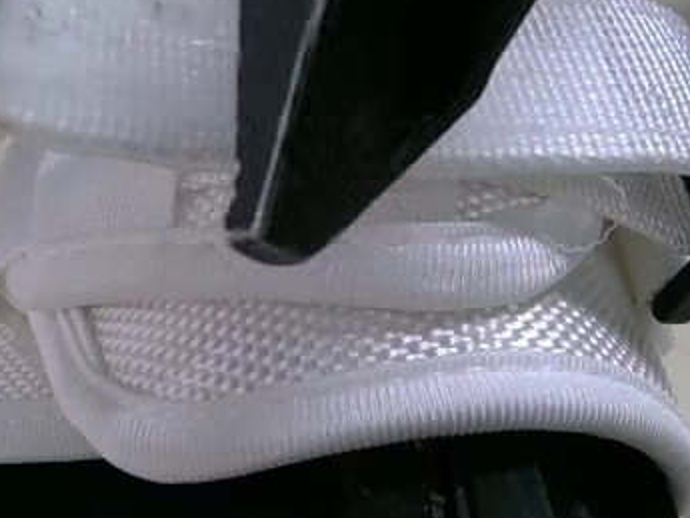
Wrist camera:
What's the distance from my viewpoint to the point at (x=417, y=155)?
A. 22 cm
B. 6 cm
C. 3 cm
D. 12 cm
B. 6 cm
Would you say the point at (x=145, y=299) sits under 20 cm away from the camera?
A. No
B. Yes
B. Yes
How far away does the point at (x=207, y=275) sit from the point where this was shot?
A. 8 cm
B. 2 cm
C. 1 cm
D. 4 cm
A. 8 cm
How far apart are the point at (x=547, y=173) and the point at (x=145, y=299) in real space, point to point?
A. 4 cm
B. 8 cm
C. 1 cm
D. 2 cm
A. 4 cm
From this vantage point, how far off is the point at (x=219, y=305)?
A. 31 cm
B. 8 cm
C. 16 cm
B. 8 cm
